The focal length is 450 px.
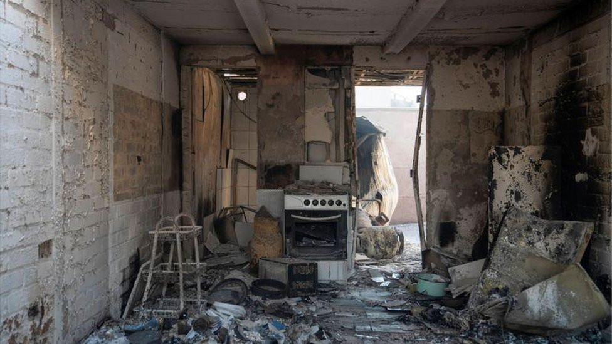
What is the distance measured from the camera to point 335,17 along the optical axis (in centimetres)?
472

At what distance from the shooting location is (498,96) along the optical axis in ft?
19.3

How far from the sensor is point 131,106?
4.40 m

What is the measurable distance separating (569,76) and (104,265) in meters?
4.68

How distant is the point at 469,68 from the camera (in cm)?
590

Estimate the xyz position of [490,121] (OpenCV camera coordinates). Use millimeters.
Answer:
(2410, -663, 5902)

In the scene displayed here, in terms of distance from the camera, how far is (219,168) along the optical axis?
26.5ft

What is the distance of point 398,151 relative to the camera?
41.3ft

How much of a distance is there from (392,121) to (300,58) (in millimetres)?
7184

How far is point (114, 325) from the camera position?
3881 millimetres

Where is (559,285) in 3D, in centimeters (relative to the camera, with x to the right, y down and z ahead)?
(208, 93, 371)

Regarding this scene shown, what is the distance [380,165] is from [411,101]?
830 inches

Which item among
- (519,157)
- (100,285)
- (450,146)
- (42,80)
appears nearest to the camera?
(42,80)

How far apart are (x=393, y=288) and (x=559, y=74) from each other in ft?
9.57

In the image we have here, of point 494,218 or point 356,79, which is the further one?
point 356,79

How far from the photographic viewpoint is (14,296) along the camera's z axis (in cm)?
273

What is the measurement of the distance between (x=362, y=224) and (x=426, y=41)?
11.3ft

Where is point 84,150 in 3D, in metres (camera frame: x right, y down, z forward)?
(-1.72, -0.17, 3.53)

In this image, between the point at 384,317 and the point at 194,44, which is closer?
the point at 384,317

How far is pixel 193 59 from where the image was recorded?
598 centimetres

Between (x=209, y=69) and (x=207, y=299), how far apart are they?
13.2 feet

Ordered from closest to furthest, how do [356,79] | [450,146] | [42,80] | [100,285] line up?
[42,80] < [100,285] < [450,146] < [356,79]

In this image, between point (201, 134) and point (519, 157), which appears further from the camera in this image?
point (201, 134)
